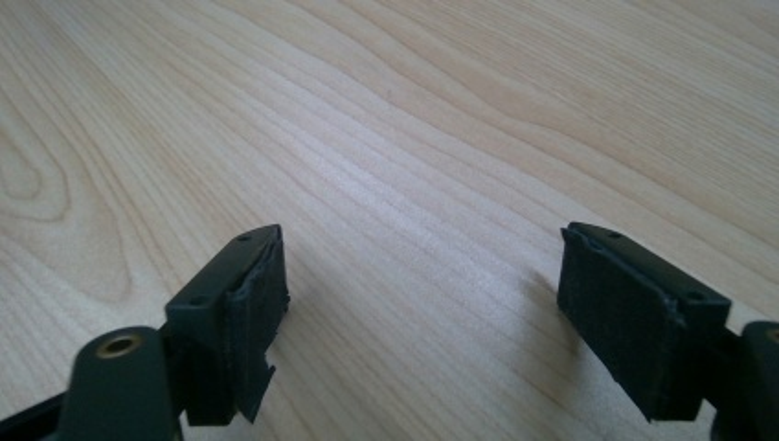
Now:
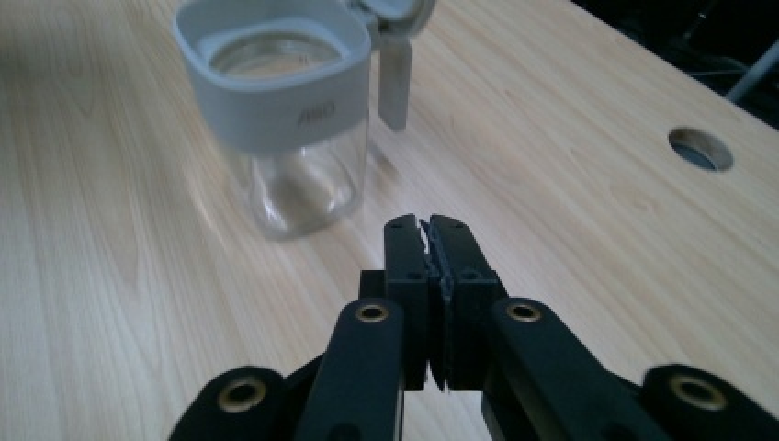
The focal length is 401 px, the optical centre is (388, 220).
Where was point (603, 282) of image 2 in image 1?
out of view
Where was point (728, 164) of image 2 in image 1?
out of view
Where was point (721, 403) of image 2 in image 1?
on the gripper
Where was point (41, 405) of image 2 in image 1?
out of view
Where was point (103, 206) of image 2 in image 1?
out of view
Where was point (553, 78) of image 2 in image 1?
out of view
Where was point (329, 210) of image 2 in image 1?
out of view
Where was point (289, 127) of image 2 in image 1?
out of view
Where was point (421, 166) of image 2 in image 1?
out of view
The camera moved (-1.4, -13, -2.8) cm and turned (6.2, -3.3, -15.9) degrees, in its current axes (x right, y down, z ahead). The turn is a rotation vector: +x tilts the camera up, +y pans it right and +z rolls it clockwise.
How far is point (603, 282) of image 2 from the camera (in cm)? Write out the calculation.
Same point in image 1: out of view, so can't triangulate
Depth ≈ 23.5 cm
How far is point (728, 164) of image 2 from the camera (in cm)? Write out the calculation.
Same point in image 1: out of view, so can't triangulate
Depth ≈ 31.1 cm
